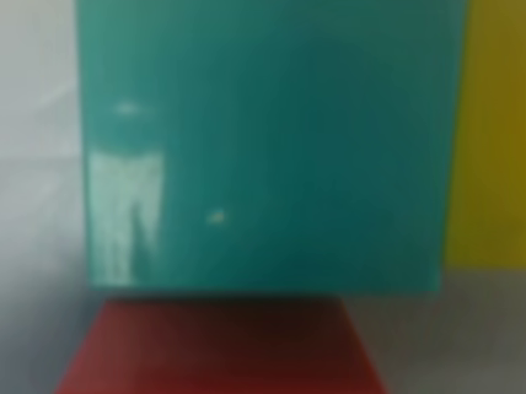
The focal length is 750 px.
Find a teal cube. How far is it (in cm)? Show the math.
Pixel: (267, 117)
Endpoints: (82, 135), (452, 135)
Apparent size = 452 - 82 = 370 px
Actual size ≈ 4.3 cm
Distance = focal length × actual size / apparent size = 750 × 4.3 / 370 = 8.7 cm
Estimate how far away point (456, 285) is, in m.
0.13
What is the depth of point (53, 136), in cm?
12.8
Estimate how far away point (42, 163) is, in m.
0.13
